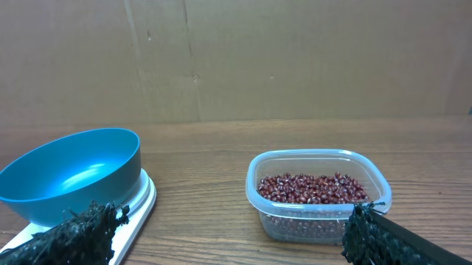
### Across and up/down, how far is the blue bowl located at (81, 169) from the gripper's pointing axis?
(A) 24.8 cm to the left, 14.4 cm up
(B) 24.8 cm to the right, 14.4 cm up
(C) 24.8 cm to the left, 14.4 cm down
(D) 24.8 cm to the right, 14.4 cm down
(C) 24.8 cm to the left, 14.4 cm down

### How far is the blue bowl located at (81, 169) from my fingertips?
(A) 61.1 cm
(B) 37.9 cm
(B) 37.9 cm

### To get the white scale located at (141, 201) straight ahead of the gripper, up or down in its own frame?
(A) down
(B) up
(A) down

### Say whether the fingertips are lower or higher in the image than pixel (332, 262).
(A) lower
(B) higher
(B) higher

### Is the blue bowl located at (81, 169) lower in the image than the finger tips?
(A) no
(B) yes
(A) no

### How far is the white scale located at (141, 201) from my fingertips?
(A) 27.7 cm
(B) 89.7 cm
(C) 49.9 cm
(A) 27.7 cm

